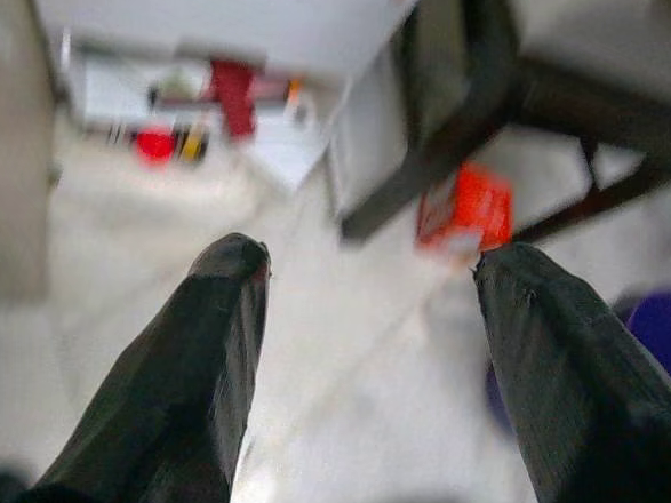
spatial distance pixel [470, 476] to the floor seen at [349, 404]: 24.5 cm
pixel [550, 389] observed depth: 7.1 cm
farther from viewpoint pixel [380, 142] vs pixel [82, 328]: pixel [380, 142]
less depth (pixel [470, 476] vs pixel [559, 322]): pixel [559, 322]
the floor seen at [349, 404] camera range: 71.9 cm
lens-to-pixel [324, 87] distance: 73.1 cm
